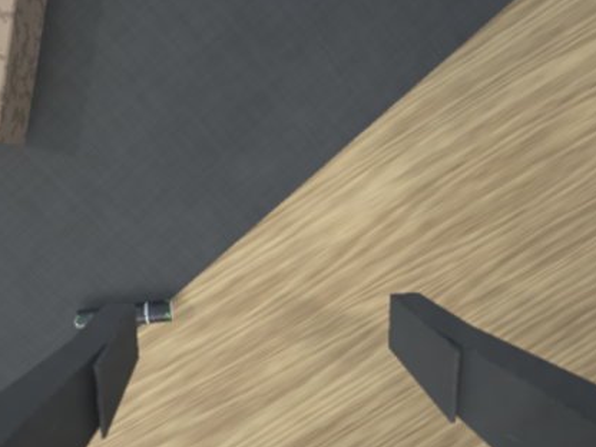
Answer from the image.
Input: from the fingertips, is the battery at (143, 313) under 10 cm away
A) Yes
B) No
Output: A
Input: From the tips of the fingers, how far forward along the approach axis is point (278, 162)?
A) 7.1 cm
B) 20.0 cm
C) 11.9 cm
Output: A
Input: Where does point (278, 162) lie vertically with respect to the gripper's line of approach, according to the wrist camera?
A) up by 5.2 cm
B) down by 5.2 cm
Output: A
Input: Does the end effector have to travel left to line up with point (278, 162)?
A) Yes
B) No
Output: B
